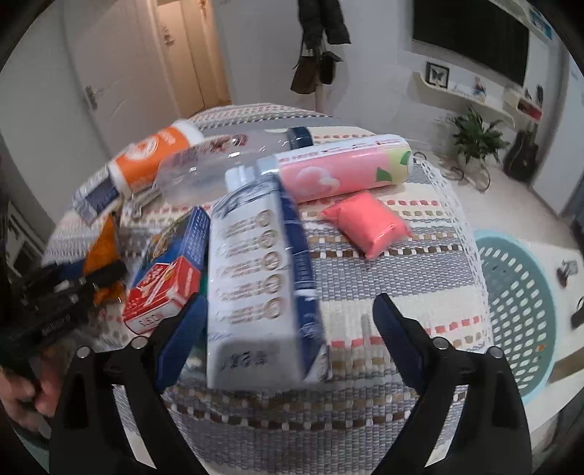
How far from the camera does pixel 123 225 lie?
0.209 metres

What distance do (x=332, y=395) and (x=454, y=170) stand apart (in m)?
1.869

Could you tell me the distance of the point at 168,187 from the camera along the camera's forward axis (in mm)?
189

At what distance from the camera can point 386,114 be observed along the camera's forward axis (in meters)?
1.405

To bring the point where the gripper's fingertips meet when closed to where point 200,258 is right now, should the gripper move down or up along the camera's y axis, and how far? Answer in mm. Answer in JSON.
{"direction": "up", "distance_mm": 23}

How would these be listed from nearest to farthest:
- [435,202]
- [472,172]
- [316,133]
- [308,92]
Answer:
[435,202] < [316,133] < [308,92] < [472,172]

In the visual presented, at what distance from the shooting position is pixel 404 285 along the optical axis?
149 mm

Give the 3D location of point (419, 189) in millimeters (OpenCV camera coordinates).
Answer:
(136, -51, 207)

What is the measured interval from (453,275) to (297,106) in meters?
1.698

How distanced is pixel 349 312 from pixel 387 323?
54 millimetres

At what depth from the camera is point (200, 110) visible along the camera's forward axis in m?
2.661

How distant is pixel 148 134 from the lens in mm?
1545

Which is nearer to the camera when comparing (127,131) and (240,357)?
(240,357)

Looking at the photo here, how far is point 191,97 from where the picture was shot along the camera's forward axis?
2.376 metres

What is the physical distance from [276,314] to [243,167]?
12.3 cm

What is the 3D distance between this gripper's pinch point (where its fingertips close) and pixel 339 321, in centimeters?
3.7

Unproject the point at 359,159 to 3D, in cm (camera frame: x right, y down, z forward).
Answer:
(5.6, -6.3, 17.2)

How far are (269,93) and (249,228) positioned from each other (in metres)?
1.701

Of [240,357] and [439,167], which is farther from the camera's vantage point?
[439,167]

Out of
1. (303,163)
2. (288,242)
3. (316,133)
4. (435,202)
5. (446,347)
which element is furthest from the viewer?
(316,133)

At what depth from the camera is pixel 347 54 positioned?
43.53 inches

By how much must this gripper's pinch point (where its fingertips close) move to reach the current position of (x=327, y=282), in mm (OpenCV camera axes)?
(25, -5, 28)

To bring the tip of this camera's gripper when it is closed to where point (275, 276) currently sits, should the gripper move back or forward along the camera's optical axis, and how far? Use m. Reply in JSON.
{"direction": "back", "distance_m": 0.019}

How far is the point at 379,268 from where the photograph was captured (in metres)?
0.160

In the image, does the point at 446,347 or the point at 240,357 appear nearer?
the point at 446,347

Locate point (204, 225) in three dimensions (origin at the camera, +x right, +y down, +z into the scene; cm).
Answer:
(-6.2, -0.8, 15.2)

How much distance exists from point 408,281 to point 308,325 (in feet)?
0.326
